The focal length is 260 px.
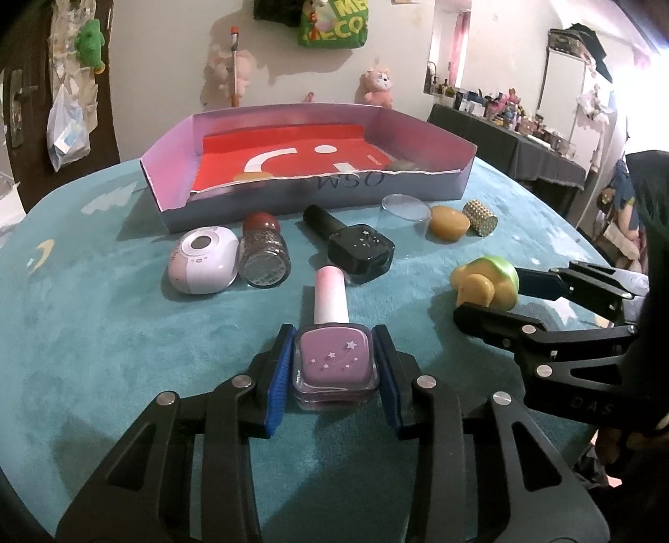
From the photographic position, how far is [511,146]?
0.86 m

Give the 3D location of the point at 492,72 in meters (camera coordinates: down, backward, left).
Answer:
(-1.379, -1.158, -1.134)

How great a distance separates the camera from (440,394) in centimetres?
6.7

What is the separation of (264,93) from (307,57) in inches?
11.29

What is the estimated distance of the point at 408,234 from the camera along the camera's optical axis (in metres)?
0.17

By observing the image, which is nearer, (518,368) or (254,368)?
(254,368)

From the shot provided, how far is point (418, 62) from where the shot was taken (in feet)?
3.52

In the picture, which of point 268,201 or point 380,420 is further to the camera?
point 268,201

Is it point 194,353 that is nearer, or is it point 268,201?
point 194,353

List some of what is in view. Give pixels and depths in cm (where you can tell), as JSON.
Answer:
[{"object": "lilac polish bottle", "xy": [335, 368], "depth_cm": 9.6}, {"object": "teal table", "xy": [105, 355]}]

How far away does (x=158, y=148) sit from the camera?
0.547 ft

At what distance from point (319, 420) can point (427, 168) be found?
1.061 ft

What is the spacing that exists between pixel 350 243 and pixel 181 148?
9.28 inches

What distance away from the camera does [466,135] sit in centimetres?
111.0

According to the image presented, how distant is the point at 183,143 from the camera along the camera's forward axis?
0.24m

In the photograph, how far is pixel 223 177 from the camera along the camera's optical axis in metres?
0.26

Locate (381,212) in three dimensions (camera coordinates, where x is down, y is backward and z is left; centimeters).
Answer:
(-3.8, -17.4, -3.5)

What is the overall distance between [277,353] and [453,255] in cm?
15.6
